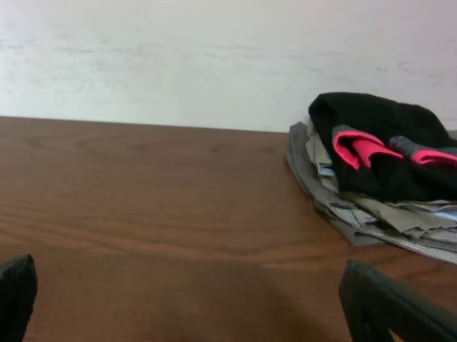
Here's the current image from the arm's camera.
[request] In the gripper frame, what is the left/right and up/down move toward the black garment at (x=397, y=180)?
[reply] 0.21 meters to the right, 0.07 meters down
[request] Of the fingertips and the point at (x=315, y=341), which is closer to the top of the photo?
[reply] The fingertips
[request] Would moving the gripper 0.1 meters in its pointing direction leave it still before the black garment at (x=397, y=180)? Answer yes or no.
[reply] Yes
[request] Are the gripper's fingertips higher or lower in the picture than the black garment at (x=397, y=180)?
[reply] Lower
